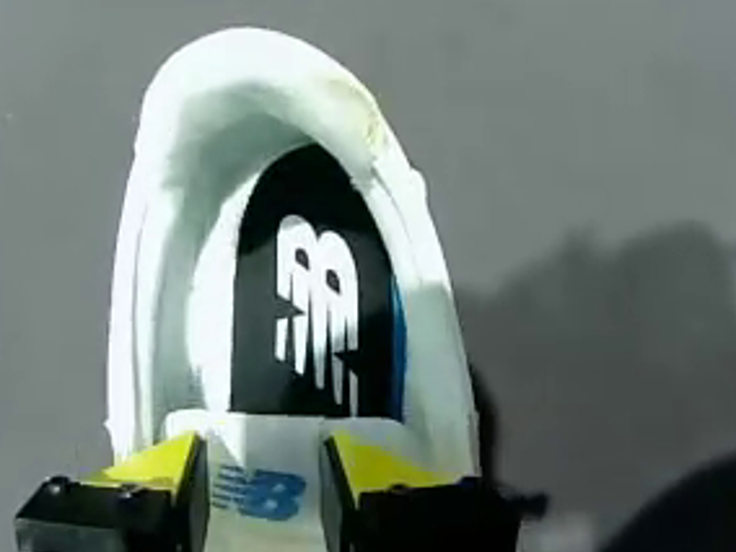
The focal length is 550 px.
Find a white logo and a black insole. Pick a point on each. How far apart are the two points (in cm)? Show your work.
White logo: pixel (317, 278), depth ≈ 15.8 cm
Black insole: pixel (317, 330), depth ≈ 15.7 cm
Difference across the image ≈ 1.5 cm
Depth difference = 15.8 - 15.7 = 0.1 cm
Total distance = √(difference across the image² + depth difference²) = √(1.5² + 0.1²) = 1.5 cm
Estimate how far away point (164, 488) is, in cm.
8.6
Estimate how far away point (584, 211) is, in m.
0.199
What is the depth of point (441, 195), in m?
0.206
